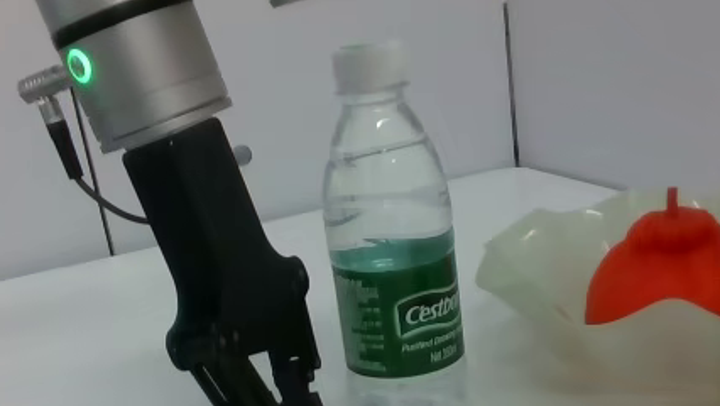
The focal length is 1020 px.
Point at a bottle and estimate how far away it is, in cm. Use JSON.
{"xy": [387, 195], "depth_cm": 45.5}
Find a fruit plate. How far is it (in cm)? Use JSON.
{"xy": [538, 268], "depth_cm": 58.1}
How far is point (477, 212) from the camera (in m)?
0.855
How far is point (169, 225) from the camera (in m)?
0.412
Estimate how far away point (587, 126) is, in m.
0.877
